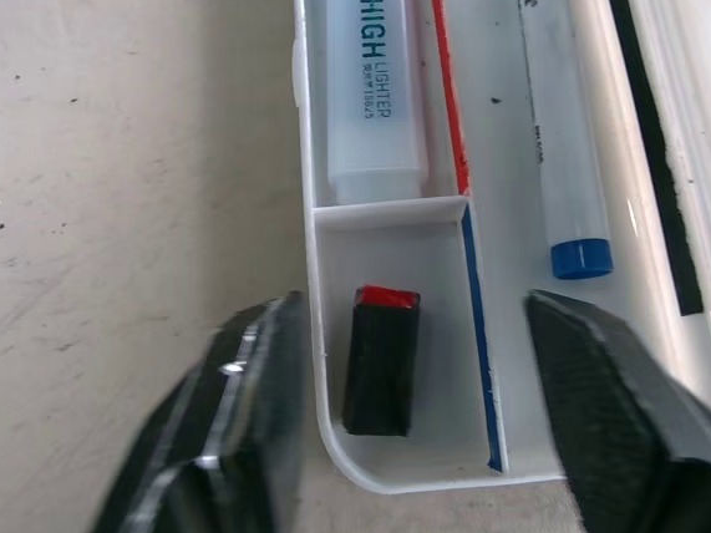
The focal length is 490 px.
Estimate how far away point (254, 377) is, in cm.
7.0
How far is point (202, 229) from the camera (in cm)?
13.0
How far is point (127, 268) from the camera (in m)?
0.129
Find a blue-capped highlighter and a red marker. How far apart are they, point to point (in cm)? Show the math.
Blue-capped highlighter: pixel (372, 69), depth ≈ 12.4 cm
Red marker: pixel (382, 360), depth ≈ 10.7 cm
Offset in the image plane ≈ 7.0 cm
Depth offset = 12.4 − 10.7 = 1.7 cm
Straight-line distance = √(offset in the image plane² + depth offset²) = √(7.0² + 1.7²) = 7.2 cm
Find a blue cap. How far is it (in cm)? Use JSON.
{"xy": [582, 259], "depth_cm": 11.2}
